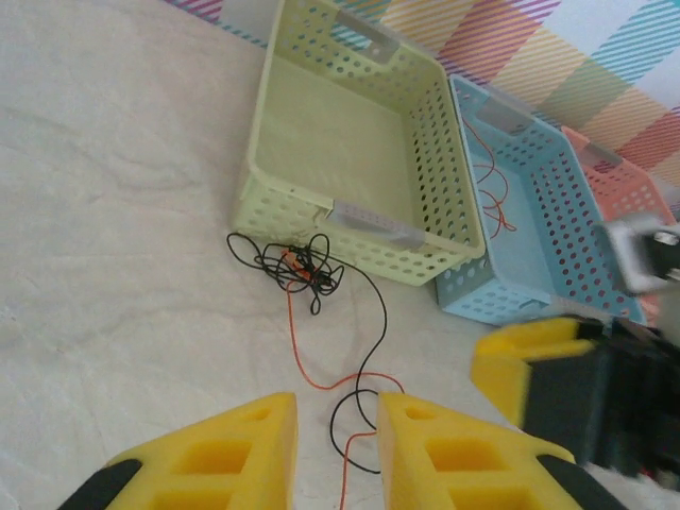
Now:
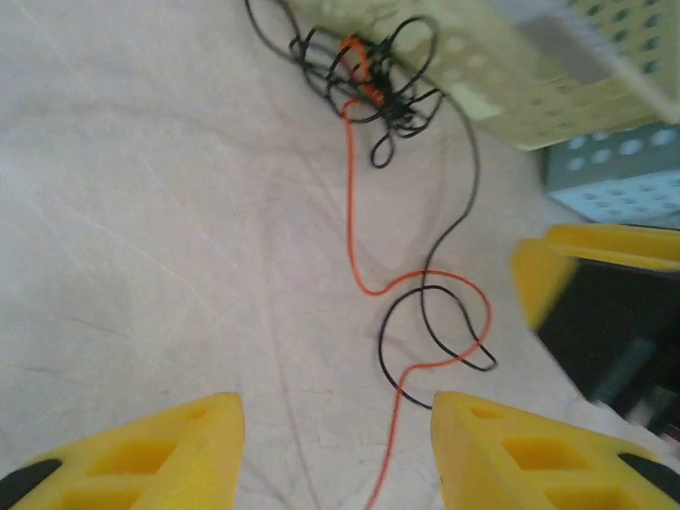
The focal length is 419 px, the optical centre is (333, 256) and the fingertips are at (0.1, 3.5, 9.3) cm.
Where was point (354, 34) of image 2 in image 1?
[290, 245]
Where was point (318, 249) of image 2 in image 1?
[286, 368]
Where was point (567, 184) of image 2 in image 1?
[449, 301]
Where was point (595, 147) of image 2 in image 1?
[456, 275]
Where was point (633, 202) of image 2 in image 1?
[493, 304]
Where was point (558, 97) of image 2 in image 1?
[414, 255]
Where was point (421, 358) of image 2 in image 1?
[360, 431]
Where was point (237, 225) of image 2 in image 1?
[235, 361]
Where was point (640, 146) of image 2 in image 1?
[474, 271]
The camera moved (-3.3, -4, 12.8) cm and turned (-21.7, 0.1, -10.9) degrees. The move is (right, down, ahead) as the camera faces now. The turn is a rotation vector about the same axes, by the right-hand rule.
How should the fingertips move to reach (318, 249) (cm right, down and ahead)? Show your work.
In image 1: (286, 368)
Lens distortion: small
Without the rotation = (286, 368) rotated by (21.7, -0.1, 10.9) degrees = (281, 197)
Disparity in y = 197 - 249 = -52 px
Pixels from centre = 197 - 256 = -59 px
Depth = (focal length · move down - pixels from centre · move ahead) / disparity = (419 · (-4) - (-59) · 12.8) / (-52) = (-1676 - (-755.2)) / (-52) = -920.8 / (-52) = 17.7 cm
Right of the camera = (x - centre x) · depth / focal length = (318 - 333) · 17.7 / 419 = -0.6 cm
Down from the camera = (y - centre y) · depth / focal length = (249 - 256) · 17.7 / 419 = -0.3 cm
From the fingertips = (right, down, depth) - fingertips = (-0.6, -0.3, 17.7) - (0.1, 3.5, 9.3) = (-0.7, -3.8, 8.4) cm
If I closed now, would that point be between the fingertips? no
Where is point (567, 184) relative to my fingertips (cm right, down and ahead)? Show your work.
In image 1: (449, 301)
Lens distortion: small
Without the rotation = (449, 301) rotated by (21.7, -0.1, 10.9) degrees = (455, 162)
Disparity in x = 455 - 567 = -112 px
Pixels from centre = 455 - 333 = 122 px
Depth = (focal length · move right - pixels from centre · move ahead) / disparity = (419 · (-3.3) - 122 · 12.8) / (-112) = (-1382.7 - 1561.6) / (-112) = -2944.3 / (-112) = 26.3 cm
Right of the camera ≈ 14.9 cm
Down from the camera ≈ -4.6 cm
From the fingertips = (right, down, depth) - fingertips = (14.9, -4.6, 26.3) - (0.1, 3.5, 9.3) = (14.8, -8.1, 17.0) cm
If I closed now, would that point be between the fingertips? no
